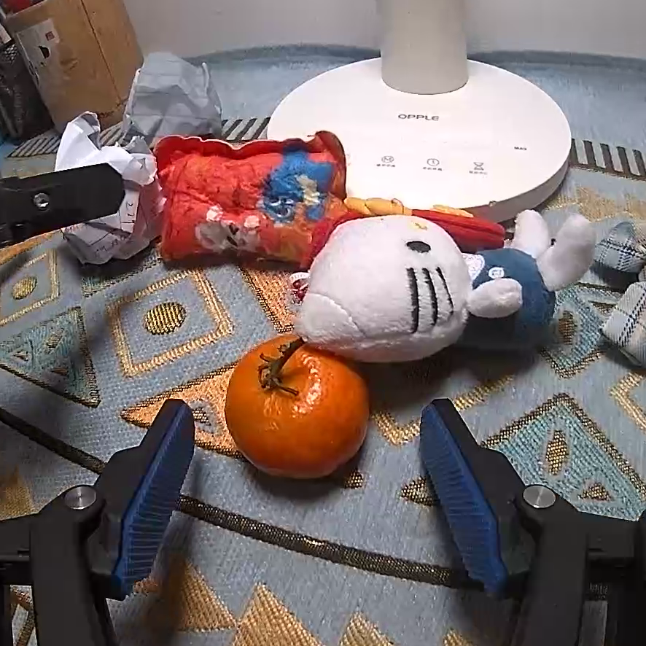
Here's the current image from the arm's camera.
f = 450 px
In image coordinates where y increases downward, which object has the bigger y value: the orange mandarin at (298, 414) or the flattened red fabric pouch at (251, 203)?
A. the flattened red fabric pouch
B. the orange mandarin
B
Were the wrist camera rolled upside down about its lens axis, would the flattened red fabric pouch at (251, 203) show up to the left or right of the white plush cat at (393, 297)?
A. right
B. left
A
Would the white plush cat at (393, 297) have to move leftward in the image to sit directly above or below the flattened red fabric pouch at (251, 203)?
A. no
B. yes
B
If a loop walks image rows from top to bottom, which of the orange mandarin at (298, 414) or the flattened red fabric pouch at (251, 203) does it hit first?
A. the flattened red fabric pouch
B. the orange mandarin
A
A robot must accept the correct claim about distance to the camera. Which does it accept: the orange mandarin at (298, 414) is nearer or the flattened red fabric pouch at (251, 203) is nearer?
A. the flattened red fabric pouch is nearer
B. the orange mandarin is nearer
B
